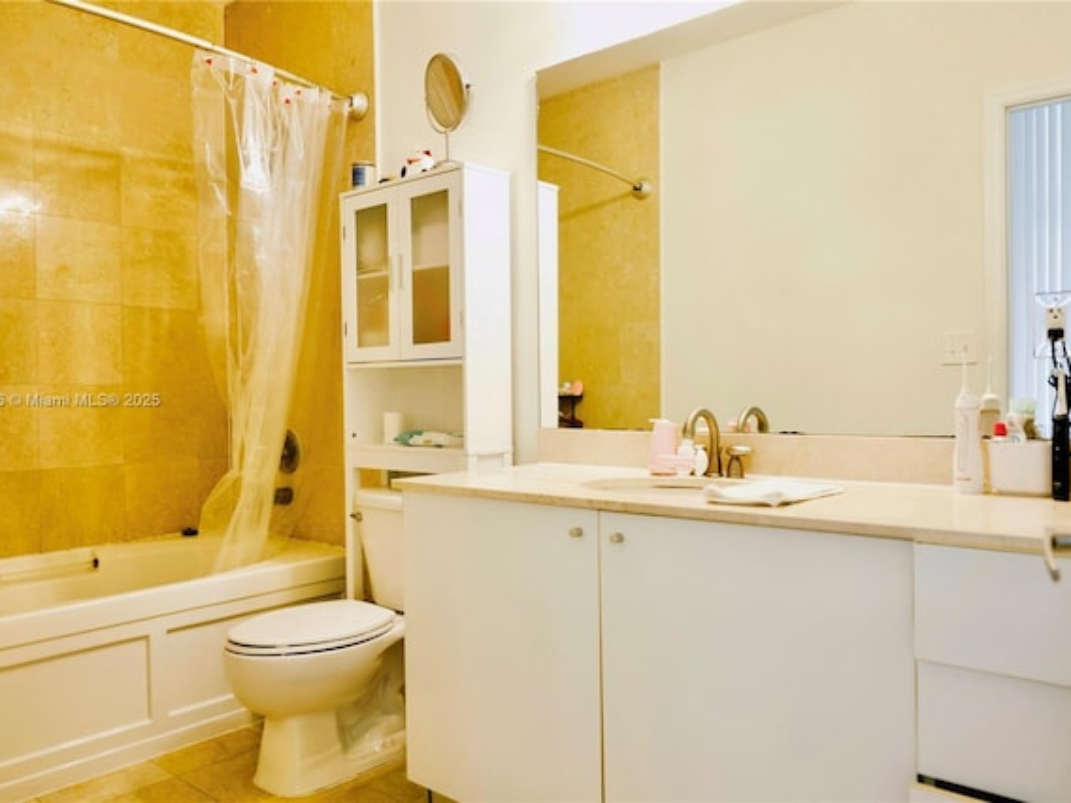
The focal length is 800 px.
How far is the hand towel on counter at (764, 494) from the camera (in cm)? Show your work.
Edge pixels: (703, 491), (841, 491)
Actual size ≈ 27.5 cm
Size in pixels = 841 − 703 = 138 px
Depth = focal length × actual size ÷ size in pixels = 800 × 27.5 ÷ 138 = 159.4 cm
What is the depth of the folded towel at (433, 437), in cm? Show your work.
Edge pixels: (395, 437), (463, 440)
Actual size ≈ 21.1 cm
Size in pixels = √((463 − 395)² + (440 − 437)²) = 68 px
Depth = focal length × actual size ÷ size in pixels = 800 × 21.1 ÷ 68 = 248.2 cm
